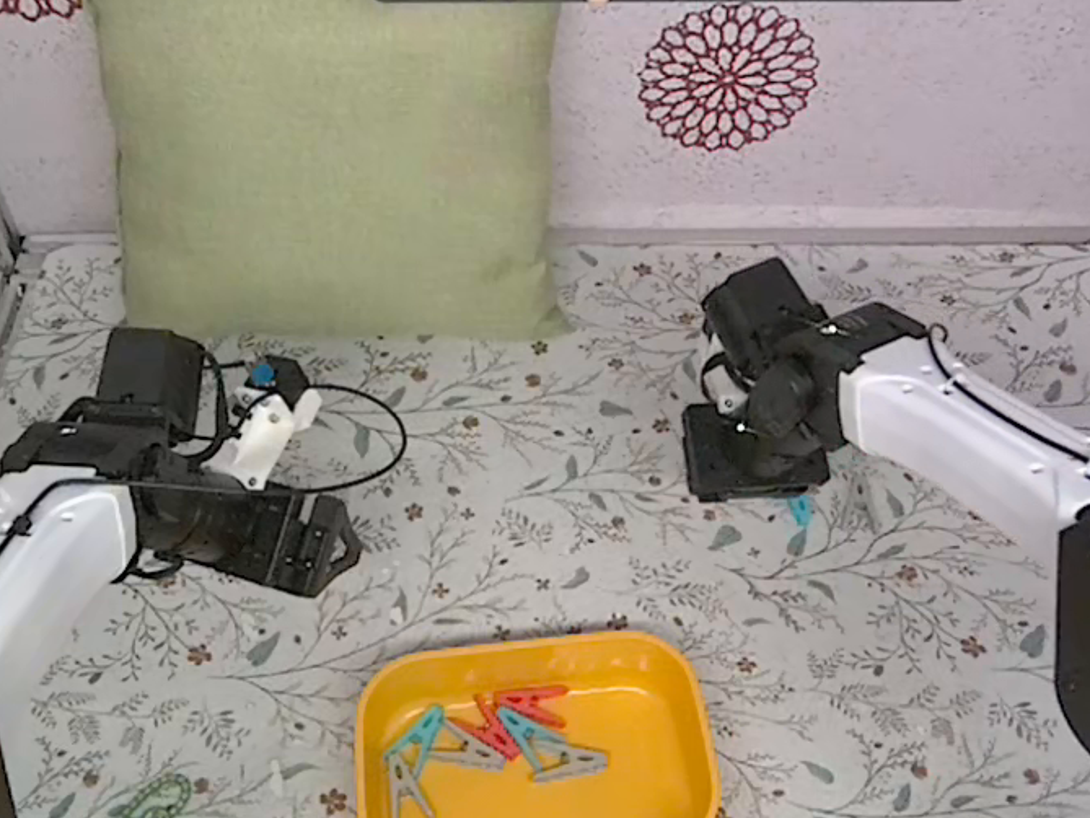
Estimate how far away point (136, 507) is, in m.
0.631
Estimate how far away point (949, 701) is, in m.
0.927
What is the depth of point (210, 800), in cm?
88.0
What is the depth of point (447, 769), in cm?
88.7
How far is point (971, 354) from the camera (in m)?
1.156
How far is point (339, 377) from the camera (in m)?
1.131
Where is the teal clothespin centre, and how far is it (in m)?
(522, 730), 0.901 m
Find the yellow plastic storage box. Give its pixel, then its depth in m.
(561, 753), 0.892 m
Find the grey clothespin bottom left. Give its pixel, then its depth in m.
(401, 781), 0.874 m
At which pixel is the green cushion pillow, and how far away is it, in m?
(331, 116), 0.997 m
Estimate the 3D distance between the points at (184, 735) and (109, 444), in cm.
36.7
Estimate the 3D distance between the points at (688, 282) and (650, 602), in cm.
36.3
